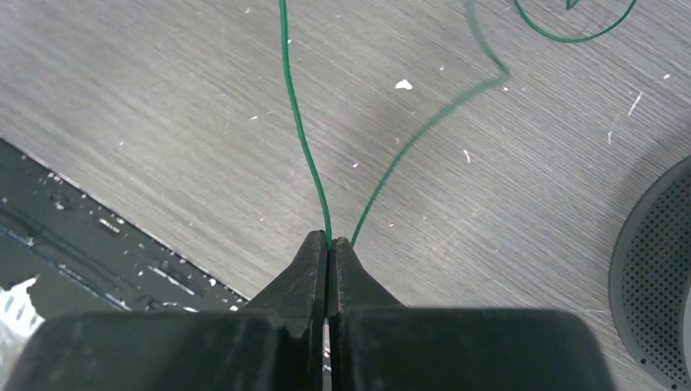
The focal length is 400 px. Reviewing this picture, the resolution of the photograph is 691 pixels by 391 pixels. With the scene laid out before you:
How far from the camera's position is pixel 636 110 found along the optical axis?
269mm

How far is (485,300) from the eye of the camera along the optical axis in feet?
0.957

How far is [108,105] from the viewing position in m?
0.282

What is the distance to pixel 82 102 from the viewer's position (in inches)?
11.10

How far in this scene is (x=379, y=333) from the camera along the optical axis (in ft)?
0.111

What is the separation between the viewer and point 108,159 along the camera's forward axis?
28.7cm

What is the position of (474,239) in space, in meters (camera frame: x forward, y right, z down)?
(0.286, 0.092, 0.031)

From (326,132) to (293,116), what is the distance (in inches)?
1.02

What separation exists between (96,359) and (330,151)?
25.3 centimetres

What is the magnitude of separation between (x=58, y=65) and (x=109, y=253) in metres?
0.140

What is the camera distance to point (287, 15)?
268mm

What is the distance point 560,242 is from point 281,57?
0.234m

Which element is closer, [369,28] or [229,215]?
[369,28]

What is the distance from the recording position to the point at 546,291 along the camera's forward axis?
11.39 inches

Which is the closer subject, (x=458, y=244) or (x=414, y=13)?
(x=414, y=13)

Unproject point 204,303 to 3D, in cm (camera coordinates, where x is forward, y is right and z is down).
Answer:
(29.8, -10.6, 8.1)

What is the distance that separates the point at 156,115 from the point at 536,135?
266mm

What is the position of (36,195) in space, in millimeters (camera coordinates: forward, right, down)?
(291, -231, 0)

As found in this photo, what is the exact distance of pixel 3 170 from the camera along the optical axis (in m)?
0.290

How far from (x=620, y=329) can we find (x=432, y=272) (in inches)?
5.52
